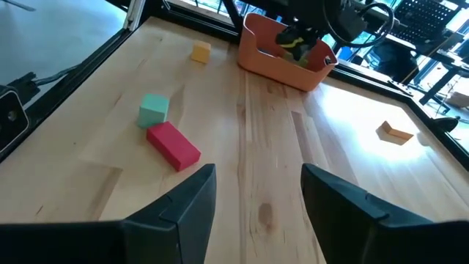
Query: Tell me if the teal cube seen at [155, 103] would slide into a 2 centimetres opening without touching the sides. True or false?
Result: false
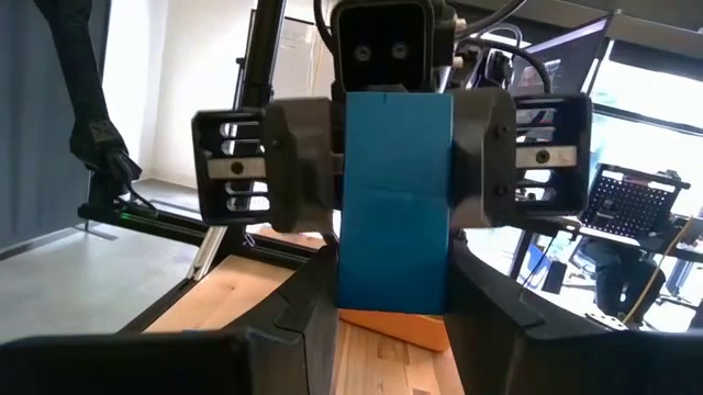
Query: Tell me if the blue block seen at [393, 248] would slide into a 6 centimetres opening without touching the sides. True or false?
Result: true
